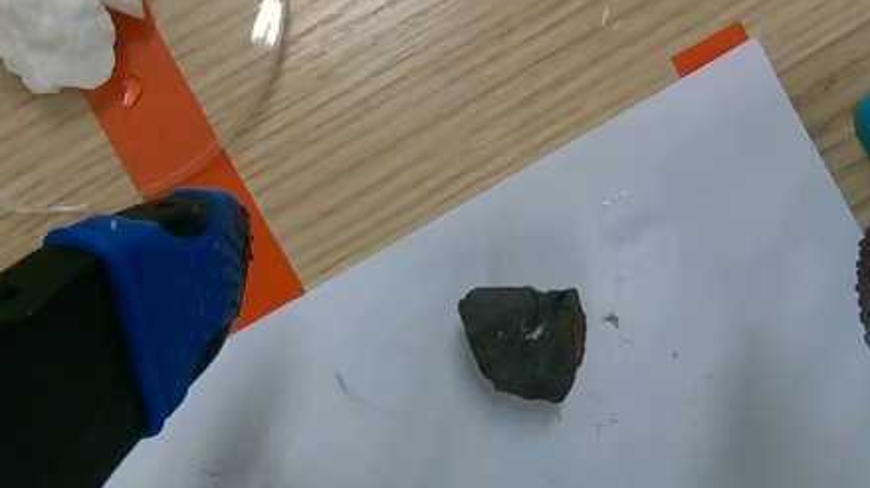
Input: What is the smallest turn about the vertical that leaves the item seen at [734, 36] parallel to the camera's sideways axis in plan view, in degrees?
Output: 27
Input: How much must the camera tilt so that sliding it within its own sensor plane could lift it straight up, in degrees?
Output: 86
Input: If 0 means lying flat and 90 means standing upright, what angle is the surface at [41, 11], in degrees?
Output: 12
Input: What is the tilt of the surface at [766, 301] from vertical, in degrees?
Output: 89
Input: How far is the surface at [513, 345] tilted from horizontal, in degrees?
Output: 16
